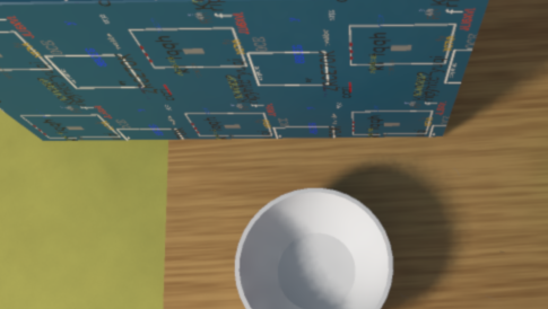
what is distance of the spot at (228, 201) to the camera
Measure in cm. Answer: roughly 49.9 cm
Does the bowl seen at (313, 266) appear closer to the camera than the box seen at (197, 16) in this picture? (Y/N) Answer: N
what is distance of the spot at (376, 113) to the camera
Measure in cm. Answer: roughly 45.5 cm
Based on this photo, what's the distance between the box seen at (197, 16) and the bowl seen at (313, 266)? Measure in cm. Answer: roughly 21.0 cm
